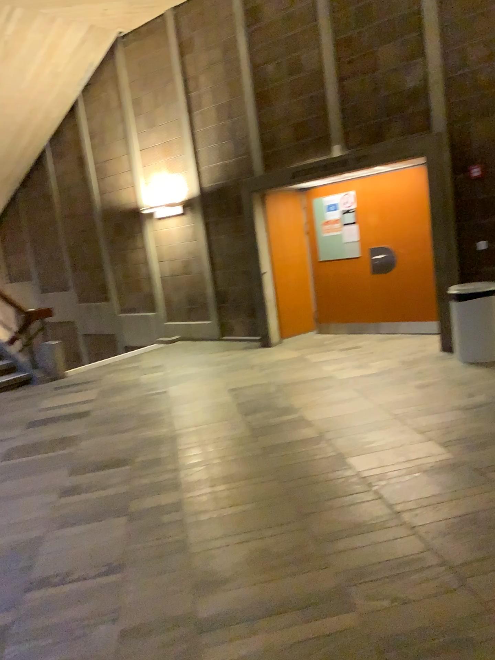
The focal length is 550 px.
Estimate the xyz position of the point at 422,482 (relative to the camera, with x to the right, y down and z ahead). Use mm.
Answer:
(985, 890, 3057)

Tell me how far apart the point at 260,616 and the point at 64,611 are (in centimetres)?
85

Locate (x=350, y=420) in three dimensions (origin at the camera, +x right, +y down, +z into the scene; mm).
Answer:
(799, 747, 4195)

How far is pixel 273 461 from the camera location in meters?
3.60

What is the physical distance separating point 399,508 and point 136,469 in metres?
1.81

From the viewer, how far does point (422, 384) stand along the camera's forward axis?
16.0ft

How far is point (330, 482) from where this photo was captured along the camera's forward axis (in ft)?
10.5

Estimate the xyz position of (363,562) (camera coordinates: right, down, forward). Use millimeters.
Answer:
(512, 1046, 2393)

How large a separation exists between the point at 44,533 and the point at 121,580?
29.9 inches

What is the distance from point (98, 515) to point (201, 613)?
1.17 m

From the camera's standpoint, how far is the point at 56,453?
425cm

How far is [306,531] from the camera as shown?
2.70m

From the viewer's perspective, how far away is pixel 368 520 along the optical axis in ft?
8.95

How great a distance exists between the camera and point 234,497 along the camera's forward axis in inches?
124

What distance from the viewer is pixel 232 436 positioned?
4172mm

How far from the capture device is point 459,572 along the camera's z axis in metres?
2.25
